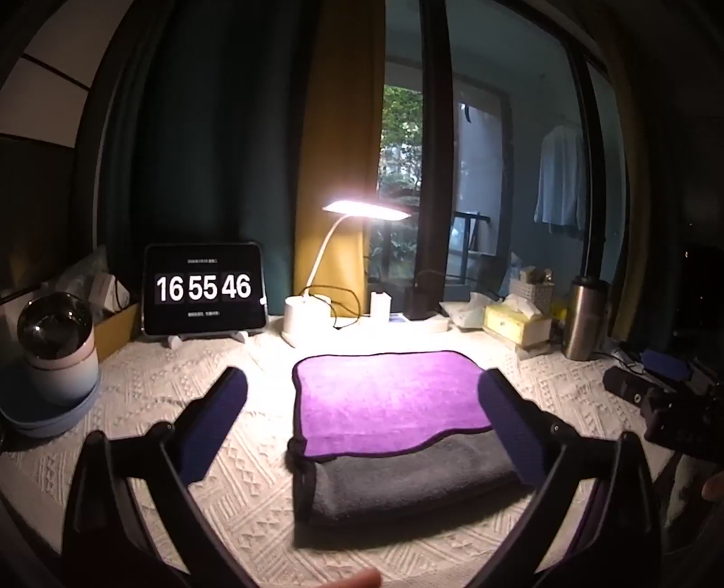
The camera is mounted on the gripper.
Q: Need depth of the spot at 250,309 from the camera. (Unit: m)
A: ~0.497 m
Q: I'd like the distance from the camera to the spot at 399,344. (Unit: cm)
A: ~51.7 cm
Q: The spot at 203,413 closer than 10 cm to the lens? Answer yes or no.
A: yes
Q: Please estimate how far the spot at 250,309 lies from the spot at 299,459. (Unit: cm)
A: ~34.0 cm
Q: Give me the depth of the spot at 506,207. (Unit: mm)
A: ~2123 mm
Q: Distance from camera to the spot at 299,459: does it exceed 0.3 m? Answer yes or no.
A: no
